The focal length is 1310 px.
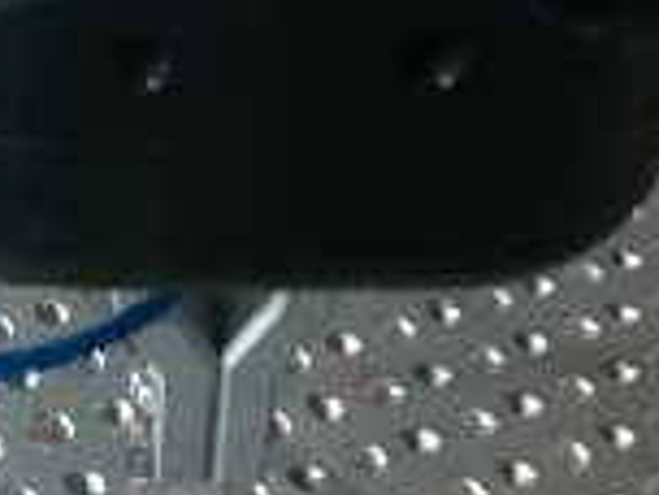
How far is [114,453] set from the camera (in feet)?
0.818

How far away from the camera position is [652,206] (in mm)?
359

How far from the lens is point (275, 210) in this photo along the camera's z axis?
87 mm

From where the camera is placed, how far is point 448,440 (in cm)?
27.8

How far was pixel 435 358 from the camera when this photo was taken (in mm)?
296

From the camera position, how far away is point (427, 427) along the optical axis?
0.279 metres
